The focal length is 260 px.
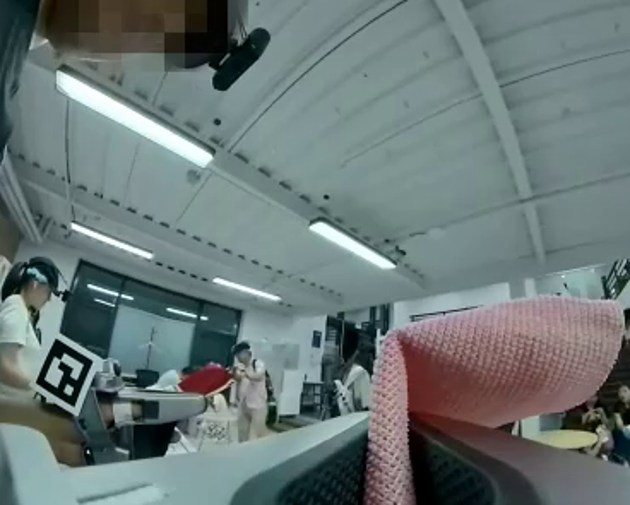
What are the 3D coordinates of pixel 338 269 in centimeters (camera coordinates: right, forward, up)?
(35.5, 409.5, -26.8)

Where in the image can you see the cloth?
(495, 346)

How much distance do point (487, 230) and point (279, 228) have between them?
2448 millimetres

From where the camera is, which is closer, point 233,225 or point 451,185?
point 451,185

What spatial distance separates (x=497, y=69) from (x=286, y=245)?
3.02 meters

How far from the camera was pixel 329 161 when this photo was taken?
2.15m

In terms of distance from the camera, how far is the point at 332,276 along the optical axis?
436.7 centimetres

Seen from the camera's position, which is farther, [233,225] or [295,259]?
[295,259]

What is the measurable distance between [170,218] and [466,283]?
4.19m

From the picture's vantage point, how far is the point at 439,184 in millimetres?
2084

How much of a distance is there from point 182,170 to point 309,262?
2.13 m

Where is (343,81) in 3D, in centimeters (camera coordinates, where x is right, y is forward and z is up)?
(12.1, 150.6, 107.6)

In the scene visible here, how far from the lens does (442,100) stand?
4.684 feet

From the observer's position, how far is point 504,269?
115.50 inches

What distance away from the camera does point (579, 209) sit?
1.74 meters

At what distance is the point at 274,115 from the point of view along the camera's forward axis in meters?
1.83

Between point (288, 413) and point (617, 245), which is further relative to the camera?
point (288, 413)

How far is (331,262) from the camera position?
3881 millimetres
